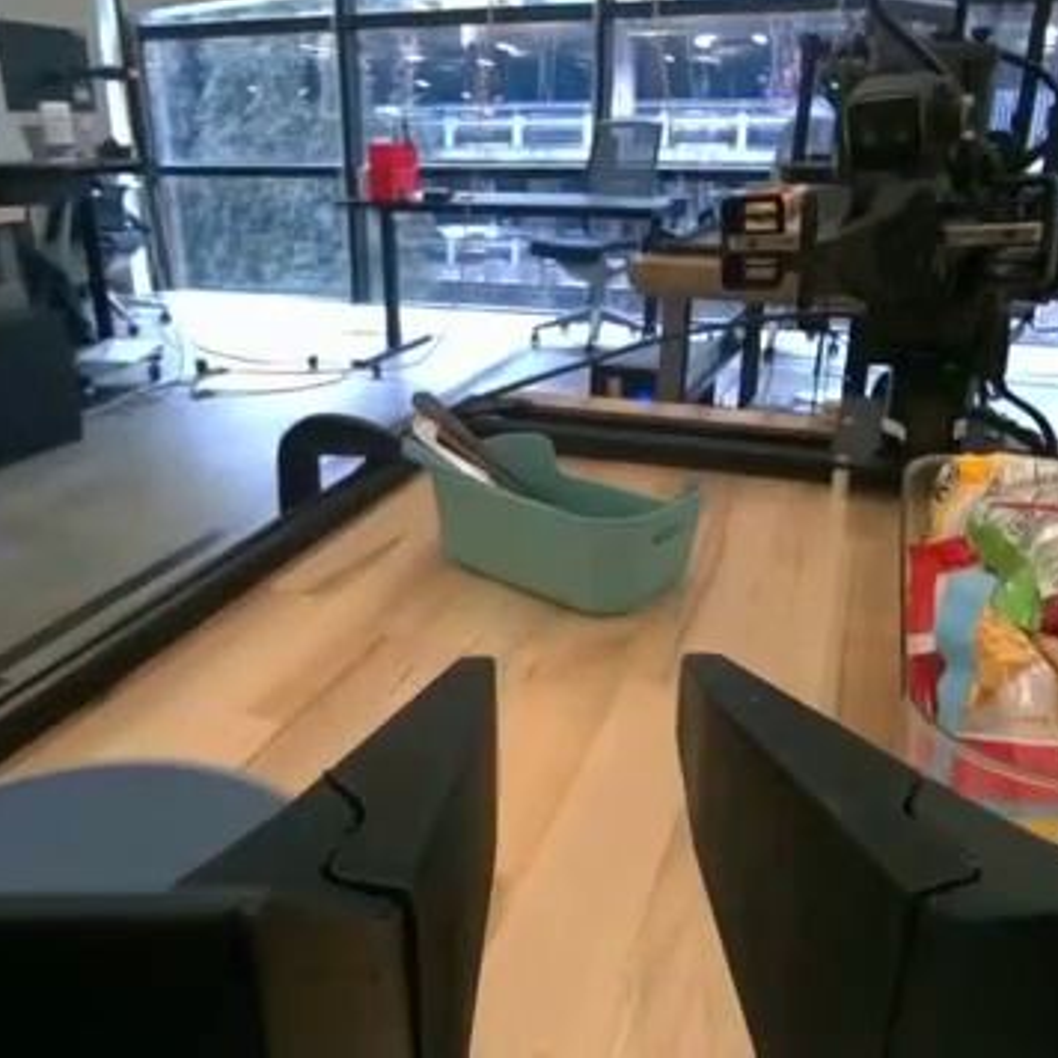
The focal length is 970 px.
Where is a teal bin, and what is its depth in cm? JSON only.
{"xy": [589, 548], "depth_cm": 49.7}
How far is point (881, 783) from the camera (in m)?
0.073
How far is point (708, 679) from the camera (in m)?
0.098
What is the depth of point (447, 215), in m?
4.747
